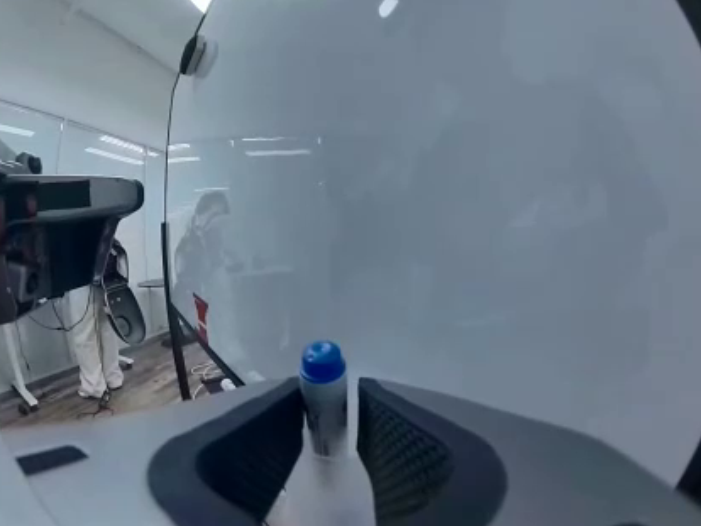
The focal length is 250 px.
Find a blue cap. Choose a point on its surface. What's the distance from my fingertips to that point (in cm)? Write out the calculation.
Where the fingertips would meet: at (314, 375), depth ≈ 10.7 cm
Blue cap: at (320, 362), depth ≈ 9.2 cm
Ahead = object depth − fingertip depth = 9.2 − 10.7 = -1.5 cm
Right of the fingertips ≈ 0.4 cm
Down from the fingertips ≈ -1.2 cm
Distance = √(ahead² + right² + down²) = √((-1.5)² + 0.4² + (-1.2)²) = 2.0 cm
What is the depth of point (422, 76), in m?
0.121
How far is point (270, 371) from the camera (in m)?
0.287
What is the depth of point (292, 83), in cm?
21.8
